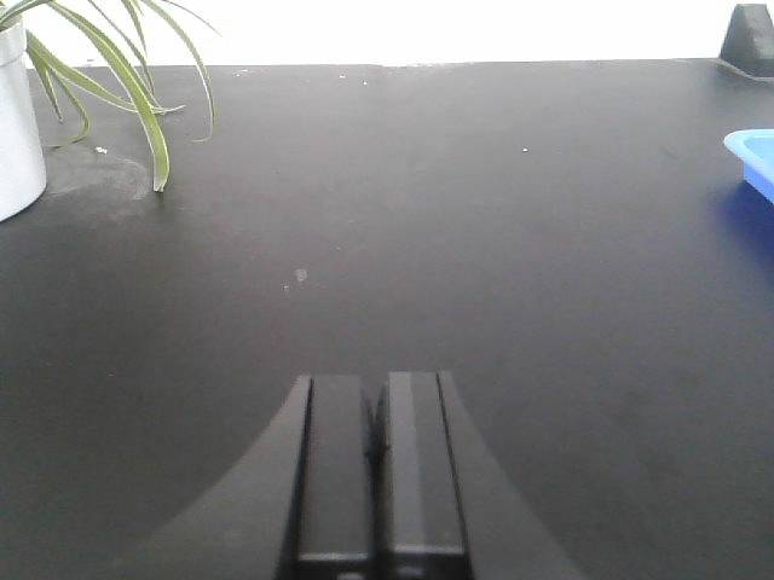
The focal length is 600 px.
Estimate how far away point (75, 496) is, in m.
0.260
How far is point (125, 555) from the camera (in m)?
0.238
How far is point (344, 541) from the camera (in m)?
0.079
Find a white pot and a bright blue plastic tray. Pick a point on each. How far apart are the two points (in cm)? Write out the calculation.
White pot: pixel (22, 169), depth: about 45.8 cm
Bright blue plastic tray: pixel (751, 145), depth: about 50.8 cm
Gap across the image: about 58.6 cm
Depth gap = 50.8 - 45.8 = 5.0 cm
Total distance = sqrt(gap across the image^2 + depth gap^2) = sqrt(58.6^2 + 5.0^2) = 58.8 cm
